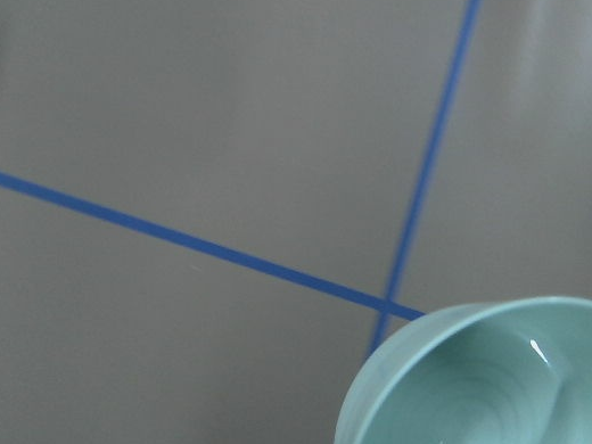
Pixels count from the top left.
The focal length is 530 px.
Input: pixel (537, 32) further than 0.3 m from cam
Options: Yes | No
Output: Yes
Input: From where this photo was taken, how far away is pixel (157, 304)?
Options: 0.848 m | 1.707 m | 0.421 m | 0.209 m
Output: 0.421 m
Input: Estimate the camera's range to pixel (24, 138).
Options: 0.411 m | 0.239 m
Output: 0.411 m
